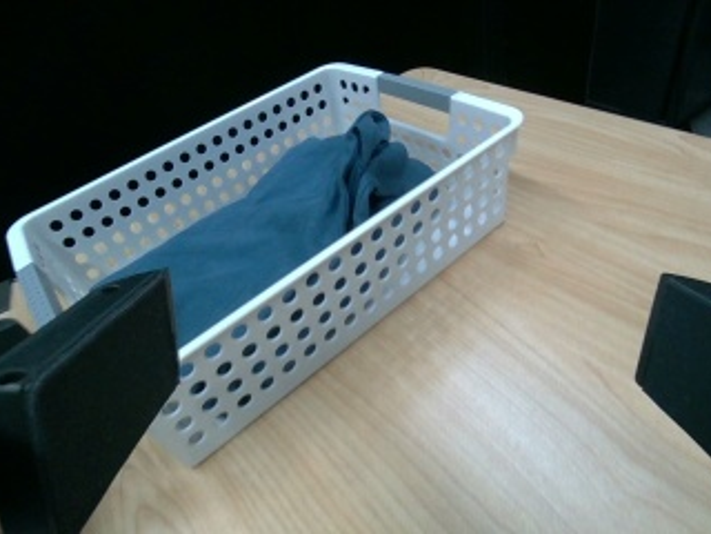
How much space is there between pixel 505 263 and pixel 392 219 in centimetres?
10.6

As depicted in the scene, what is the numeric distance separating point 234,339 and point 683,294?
0.644 ft

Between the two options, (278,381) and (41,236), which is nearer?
(278,381)

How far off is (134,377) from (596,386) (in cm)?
24.1

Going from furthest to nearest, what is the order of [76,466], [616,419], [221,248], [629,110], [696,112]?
[696,112] → [629,110] → [221,248] → [616,419] → [76,466]

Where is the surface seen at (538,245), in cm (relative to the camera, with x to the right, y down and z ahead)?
(12.8, -1.5, 33.5)

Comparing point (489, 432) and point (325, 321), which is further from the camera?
point (325, 321)

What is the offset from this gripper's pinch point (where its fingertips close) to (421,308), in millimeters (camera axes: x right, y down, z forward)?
(33, 20, 201)

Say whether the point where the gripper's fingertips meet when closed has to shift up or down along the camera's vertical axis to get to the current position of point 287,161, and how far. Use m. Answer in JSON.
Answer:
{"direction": "up", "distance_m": 0.093}

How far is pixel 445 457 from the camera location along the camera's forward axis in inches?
9.42

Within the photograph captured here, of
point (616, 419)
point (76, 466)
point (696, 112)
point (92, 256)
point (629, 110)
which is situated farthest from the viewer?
point (696, 112)

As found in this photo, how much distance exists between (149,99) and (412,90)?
87.1 centimetres

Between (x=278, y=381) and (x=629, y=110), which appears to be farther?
(x=629, y=110)

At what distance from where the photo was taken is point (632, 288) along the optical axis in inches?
11.55

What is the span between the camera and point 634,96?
1380 mm

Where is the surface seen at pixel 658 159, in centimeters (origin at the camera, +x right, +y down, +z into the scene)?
(24.0, -8.5, 37.9)

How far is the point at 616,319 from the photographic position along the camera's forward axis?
0.28m

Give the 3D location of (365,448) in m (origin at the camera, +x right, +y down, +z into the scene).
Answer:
(0.005, 0.094, 0.251)

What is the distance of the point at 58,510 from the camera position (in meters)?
0.06

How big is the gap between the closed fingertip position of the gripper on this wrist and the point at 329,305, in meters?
0.16

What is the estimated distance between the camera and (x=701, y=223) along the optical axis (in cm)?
32.1

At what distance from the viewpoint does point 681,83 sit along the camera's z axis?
1.32 meters

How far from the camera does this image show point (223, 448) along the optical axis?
10.53 inches

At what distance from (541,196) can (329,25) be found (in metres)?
1.02

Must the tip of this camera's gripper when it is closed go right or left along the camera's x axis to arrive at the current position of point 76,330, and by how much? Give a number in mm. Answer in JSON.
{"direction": "left", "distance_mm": 48}

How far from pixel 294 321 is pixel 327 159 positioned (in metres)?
0.17

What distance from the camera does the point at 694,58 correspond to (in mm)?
1298
